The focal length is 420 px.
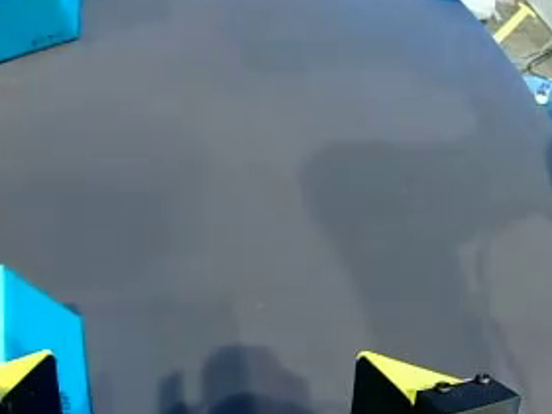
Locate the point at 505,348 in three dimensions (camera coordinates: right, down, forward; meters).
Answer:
(0.240, 0.141, 0.361)

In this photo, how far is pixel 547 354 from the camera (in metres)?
0.358

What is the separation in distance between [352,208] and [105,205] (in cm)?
25.6

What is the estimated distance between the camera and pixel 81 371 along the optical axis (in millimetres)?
317

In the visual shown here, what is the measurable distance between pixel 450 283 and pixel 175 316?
270 millimetres

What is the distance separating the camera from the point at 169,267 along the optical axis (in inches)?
14.97

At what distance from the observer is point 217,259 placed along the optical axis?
0.388m

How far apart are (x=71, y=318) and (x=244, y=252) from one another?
173 millimetres

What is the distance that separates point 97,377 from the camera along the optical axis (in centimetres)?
32.6

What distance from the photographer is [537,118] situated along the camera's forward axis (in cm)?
50.3

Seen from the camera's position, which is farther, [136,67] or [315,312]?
[136,67]

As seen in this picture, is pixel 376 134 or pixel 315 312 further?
pixel 376 134

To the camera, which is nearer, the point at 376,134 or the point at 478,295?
the point at 478,295

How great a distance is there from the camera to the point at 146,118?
460 mm

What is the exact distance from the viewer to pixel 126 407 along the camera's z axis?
317 mm

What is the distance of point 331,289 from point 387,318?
6.2cm

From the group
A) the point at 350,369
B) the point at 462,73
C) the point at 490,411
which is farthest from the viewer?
the point at 462,73

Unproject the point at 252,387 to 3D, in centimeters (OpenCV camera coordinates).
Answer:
(-1.6, 15.6, 33.5)

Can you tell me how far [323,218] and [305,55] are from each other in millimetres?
235

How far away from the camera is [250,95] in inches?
19.03

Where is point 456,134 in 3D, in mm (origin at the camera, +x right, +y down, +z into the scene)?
(226, -87, 476)

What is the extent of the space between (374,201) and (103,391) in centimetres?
32.3

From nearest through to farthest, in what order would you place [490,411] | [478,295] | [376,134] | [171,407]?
[490,411], [171,407], [478,295], [376,134]
